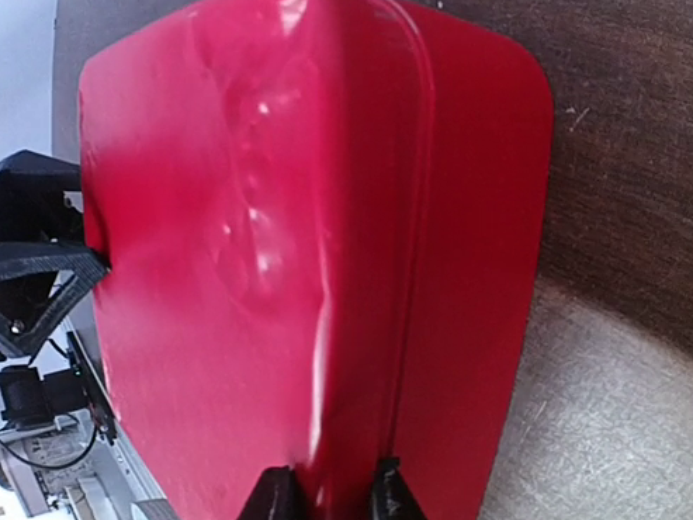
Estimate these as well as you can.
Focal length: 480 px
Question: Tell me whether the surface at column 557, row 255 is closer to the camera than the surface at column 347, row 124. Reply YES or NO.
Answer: NO

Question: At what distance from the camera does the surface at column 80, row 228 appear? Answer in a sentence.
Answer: It's roughly 9.4 in from the lens.

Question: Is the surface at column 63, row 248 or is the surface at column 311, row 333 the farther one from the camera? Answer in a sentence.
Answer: The surface at column 63, row 248 is more distant.

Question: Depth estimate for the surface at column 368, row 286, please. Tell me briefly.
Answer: 3.0 in from the camera.

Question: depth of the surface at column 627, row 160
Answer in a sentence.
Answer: I'd say 3.8 in.

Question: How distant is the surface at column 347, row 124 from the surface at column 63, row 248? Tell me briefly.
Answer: Somewhere around 6.4 in.

